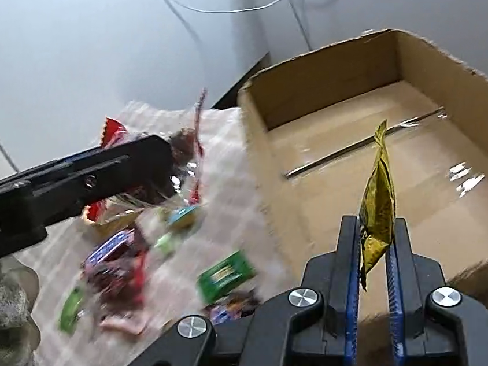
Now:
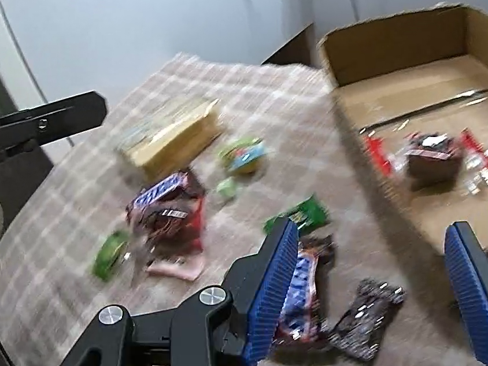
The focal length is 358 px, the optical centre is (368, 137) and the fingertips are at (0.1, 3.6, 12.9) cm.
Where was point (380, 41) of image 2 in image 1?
[309, 77]
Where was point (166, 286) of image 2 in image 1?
[117, 339]
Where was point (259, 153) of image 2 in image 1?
[194, 205]
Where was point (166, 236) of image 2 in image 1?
[112, 294]
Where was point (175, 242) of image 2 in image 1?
[122, 298]
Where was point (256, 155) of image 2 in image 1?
[191, 207]
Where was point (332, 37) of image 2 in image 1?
[256, 80]
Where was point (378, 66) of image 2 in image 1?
[310, 102]
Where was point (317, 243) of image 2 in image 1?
[241, 298]
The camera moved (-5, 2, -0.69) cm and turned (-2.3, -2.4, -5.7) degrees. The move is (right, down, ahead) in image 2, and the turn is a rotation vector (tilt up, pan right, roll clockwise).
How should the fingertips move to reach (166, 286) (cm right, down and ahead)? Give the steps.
Match in image 1: (117, 339)
Lens distortion: too large to triangulate
Depth ≈ 20.5 cm
Right of the camera ≈ -14.1 cm
Down from the camera ≈ 10.4 cm
From the fingertips = (right, down, depth) - fingertips = (-14.1, 10.4, 20.5) - (0.1, 3.6, 12.9) = (-14.2, 6.8, 7.6) cm
If I closed now, would that point be between the fingertips? no
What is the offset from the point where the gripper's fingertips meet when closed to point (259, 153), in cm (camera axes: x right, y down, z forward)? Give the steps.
Match in image 1: (194, 205)
Lens distortion: too large to triangulate
Depth ≈ 27.9 cm
Right of the camera ≈ -8.8 cm
Down from the camera ≈ 1.3 cm
From the fingertips = (right, down, depth) - fingertips = (-8.8, 1.3, 27.9) - (0.1, 3.6, 12.9) = (-8.9, -2.3, 15.0) cm
If I closed now, would that point be between the fingertips? no
